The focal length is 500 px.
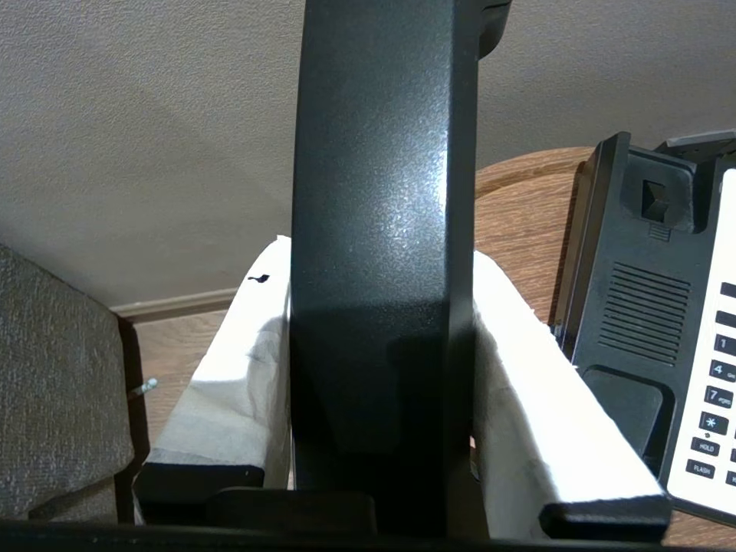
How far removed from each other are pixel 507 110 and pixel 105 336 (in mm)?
623

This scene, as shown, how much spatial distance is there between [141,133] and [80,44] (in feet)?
0.33

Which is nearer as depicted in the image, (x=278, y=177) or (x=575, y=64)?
(x=575, y=64)

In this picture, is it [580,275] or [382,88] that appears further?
[580,275]

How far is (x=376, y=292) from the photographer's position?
8.8cm

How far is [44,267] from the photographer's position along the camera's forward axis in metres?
0.61

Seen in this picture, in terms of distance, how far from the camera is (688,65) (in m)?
0.47

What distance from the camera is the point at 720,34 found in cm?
43.2

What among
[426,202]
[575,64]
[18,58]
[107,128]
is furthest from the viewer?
[575,64]

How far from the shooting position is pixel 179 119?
15.37 inches

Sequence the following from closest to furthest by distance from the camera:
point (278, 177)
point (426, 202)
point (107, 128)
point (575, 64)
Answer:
point (426, 202) → point (107, 128) → point (575, 64) → point (278, 177)

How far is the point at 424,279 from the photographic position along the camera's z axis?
3.41 inches

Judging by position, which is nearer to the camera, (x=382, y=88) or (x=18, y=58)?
(x=382, y=88)

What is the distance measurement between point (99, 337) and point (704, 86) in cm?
78.1

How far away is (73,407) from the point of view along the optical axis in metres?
0.56

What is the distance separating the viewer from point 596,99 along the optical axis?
488mm

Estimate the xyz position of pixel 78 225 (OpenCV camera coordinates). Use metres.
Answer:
(-0.317, -0.056, 0.520)

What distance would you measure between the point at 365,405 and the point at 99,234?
1.839 feet

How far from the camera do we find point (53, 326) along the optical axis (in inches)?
21.74

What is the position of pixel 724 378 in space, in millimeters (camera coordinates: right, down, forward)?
(201, 58, 296)

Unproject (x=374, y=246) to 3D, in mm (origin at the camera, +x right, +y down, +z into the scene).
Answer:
(1, -5, 89)

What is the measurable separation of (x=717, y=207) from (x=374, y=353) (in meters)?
0.31

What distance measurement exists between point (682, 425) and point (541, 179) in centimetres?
18.1
